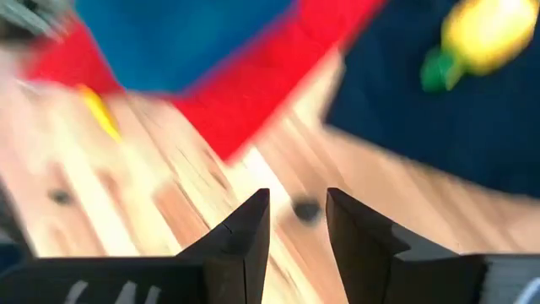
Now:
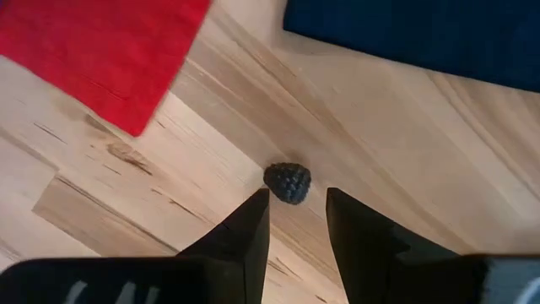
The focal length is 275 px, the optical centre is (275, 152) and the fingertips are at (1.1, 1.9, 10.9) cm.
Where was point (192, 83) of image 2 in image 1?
[270, 146]
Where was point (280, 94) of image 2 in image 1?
[314, 160]
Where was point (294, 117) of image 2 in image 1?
[319, 174]
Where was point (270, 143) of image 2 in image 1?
[302, 187]
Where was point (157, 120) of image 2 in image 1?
[243, 162]
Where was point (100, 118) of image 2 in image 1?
[212, 152]
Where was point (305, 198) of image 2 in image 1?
[316, 229]
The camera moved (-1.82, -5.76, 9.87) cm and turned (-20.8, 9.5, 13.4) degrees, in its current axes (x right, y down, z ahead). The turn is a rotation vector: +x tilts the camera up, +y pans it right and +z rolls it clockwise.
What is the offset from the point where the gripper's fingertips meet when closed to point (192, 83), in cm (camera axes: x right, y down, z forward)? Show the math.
Match in image 1: (270, 146)
Lens distortion: small
With the camera's turn undone = (270, 146) rotated by (20.8, -9.5, -13.4) degrees = (208, 48)
Disparity in y = 48 − 83 = -35 px
Pixels from centre = 48 − 152 = -104 px
Depth = (focal length × move down − pixels from centre × move ahead) ÷ disparity = (275 × (-5.76) − (-104) × 9.87) ÷ (-35) = (-1584 − (-1026.48)) ÷ (-35) = -557.52 ÷ (-35) = 15.9 cm
Right of the camera = (x − centre x) × depth ÷ focal length = (192 − 275) × 15.9 ÷ 275 = -4.8 cm
Down from the camera = (y − centre y) × depth ÷ focal length = (83 − 152) × 15.9 ÷ 275 = -4.0 cm
From the fingertips = (right, down, depth) − fingertips = (-4.8, -4.0, 15.9) − (1.1, 1.9, 10.9) = (-5.9, -5.9, 5.0) cm
Between the fingers? no
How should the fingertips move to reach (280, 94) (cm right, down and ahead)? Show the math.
Match in image 1: (314, 160)
Lens distortion: small
With the camera's turn undone = (314, 160) rotated by (20.8, -9.5, -13.4) degrees = (258, 53)
Disparity in y = 53 − 94 = -41 px
Pixels from centre = 53 − 152 = -99 px
Depth = (focal length × move down − pixels from centre × move ahead) ÷ disparity = (275 × (-5.76) − (-99) × 9.87) ÷ (-41) = (-1584 − (-977.13)) ÷ (-41) = -606.87 ÷ (-41) = 14.8 cm
Right of the camera = (x − centre x) × depth ÷ focal length = (280 − 275) × 14.8 ÷ 275 = 0.3 cm
Down from the camera = (y − centre y) × depth ÷ focal length = (94 − 152) × 14.8 ÷ 275 = -3.1 cm
From the fingertips = (right, down, depth) − fingertips = (0.3, -3.1, 14.8) − (1.1, 1.9, 10.9) = (-0.8, -5.0, 3.9) cm
Between the fingers? no
